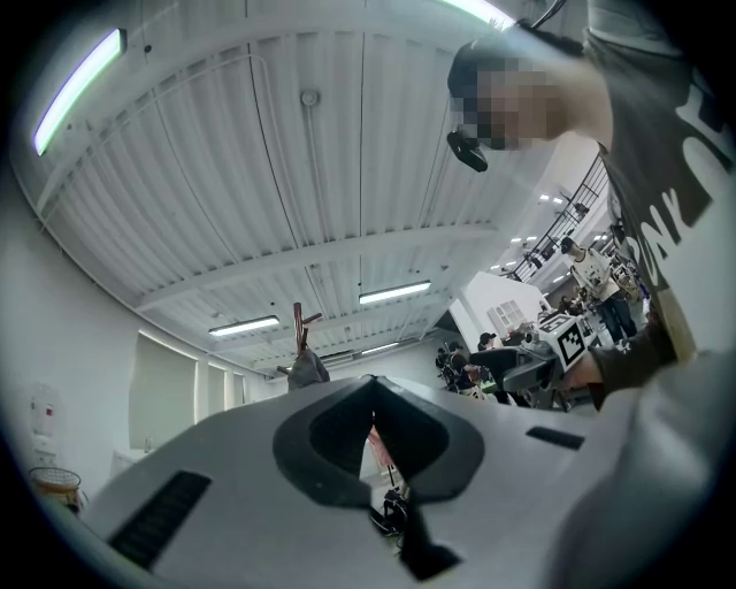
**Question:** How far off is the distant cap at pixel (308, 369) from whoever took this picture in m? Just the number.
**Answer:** 0.48

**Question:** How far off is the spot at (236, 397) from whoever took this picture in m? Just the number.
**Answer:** 3.31

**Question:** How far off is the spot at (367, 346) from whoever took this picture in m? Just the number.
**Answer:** 4.53

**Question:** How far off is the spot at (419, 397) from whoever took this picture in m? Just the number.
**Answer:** 0.07

